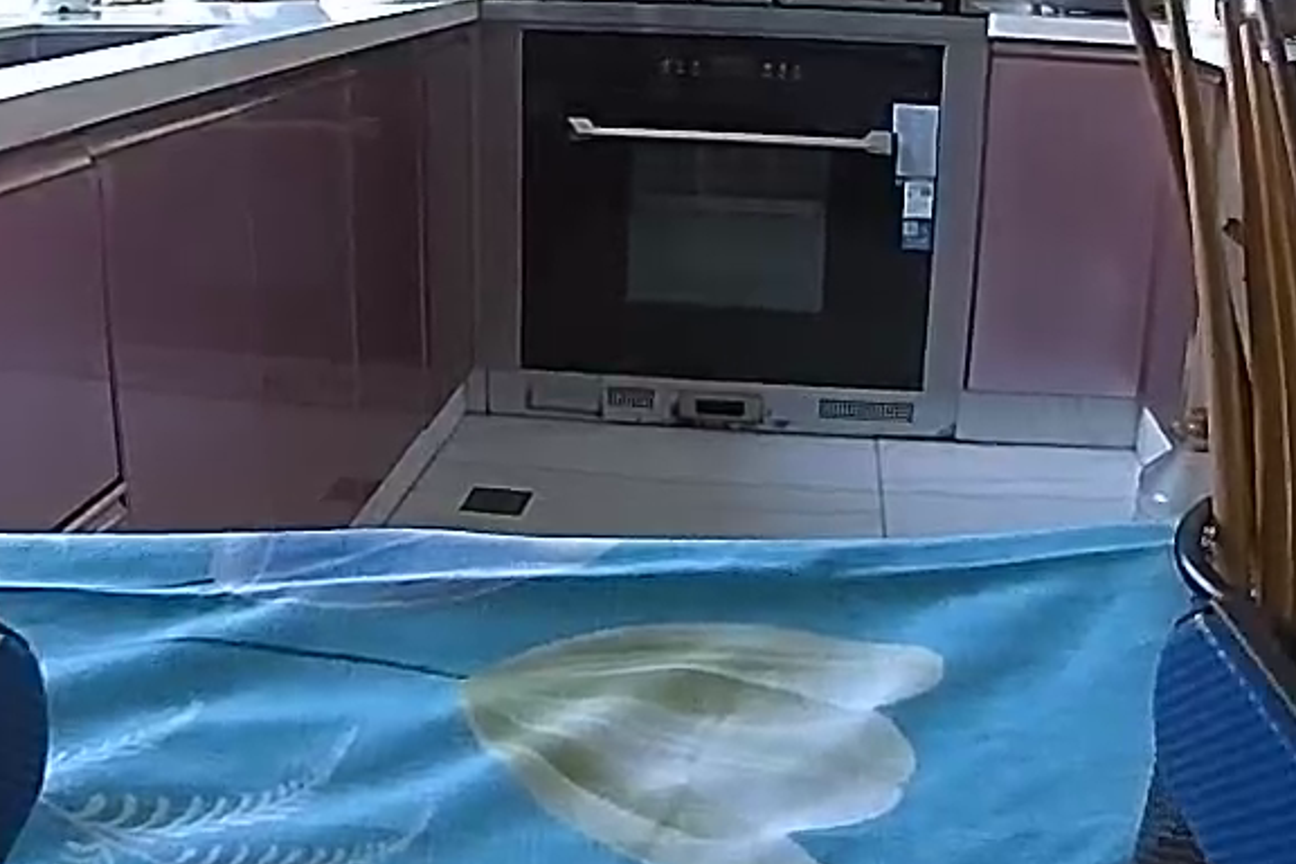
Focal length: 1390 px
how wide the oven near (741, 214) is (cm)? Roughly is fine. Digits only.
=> 88
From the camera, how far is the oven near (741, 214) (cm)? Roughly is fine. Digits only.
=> 251
